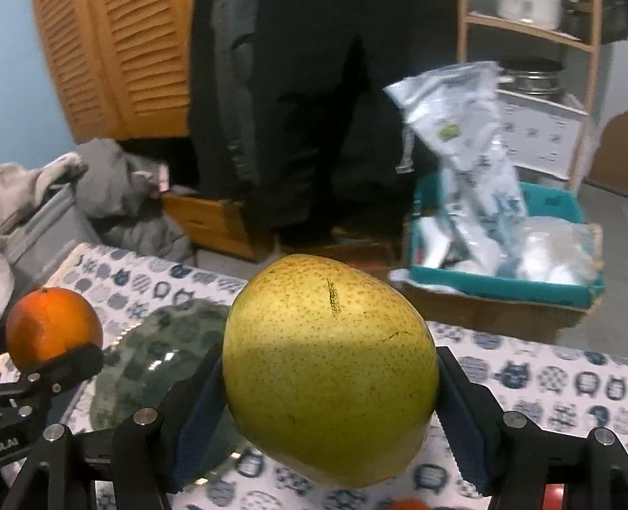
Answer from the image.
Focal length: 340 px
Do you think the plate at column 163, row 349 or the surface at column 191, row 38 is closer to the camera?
Should be the plate at column 163, row 349.
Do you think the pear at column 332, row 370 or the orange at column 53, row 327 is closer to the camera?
Should be the pear.
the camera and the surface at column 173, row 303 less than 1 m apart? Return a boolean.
True
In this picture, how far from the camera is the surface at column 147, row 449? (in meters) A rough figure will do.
0.06 m or so.
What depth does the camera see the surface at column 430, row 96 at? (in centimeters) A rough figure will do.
Its depth is about 44 cm.
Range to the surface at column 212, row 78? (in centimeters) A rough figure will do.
Its depth is about 56 cm.
